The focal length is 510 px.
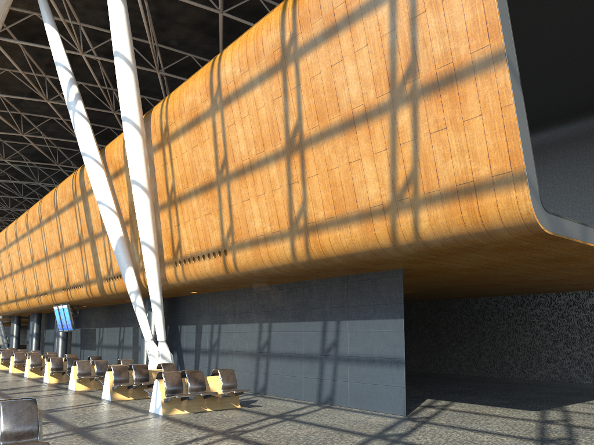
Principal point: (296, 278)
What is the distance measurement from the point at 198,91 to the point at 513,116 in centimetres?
794

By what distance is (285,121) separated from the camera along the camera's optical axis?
33.3ft

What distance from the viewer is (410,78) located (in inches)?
309

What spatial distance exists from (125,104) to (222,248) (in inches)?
196

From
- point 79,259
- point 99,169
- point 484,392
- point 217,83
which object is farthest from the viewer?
point 79,259

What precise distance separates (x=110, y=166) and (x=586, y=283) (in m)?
14.9

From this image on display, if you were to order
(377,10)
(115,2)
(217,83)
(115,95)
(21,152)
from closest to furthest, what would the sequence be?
(377,10), (217,83), (115,2), (115,95), (21,152)

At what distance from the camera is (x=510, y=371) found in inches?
775

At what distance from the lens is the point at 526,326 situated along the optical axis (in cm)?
1933

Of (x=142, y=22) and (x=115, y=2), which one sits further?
(x=142, y=22)

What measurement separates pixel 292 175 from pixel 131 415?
232 inches

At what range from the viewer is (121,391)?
13.0 m

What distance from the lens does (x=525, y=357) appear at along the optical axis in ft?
63.3

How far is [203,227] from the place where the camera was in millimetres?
13209

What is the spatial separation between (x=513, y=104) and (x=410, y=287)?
8.46 m

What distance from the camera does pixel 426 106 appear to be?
7723 mm

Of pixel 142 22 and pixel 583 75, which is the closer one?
pixel 583 75

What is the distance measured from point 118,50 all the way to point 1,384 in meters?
11.4

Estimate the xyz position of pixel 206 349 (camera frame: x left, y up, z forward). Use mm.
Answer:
(2981, -2358, 16794)

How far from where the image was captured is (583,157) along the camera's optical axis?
16.7 metres

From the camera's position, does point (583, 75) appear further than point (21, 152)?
No

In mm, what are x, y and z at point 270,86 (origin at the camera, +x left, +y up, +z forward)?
(530, 3861, 10278)

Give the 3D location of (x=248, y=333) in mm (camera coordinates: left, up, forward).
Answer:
(1416, -1625, 14954)
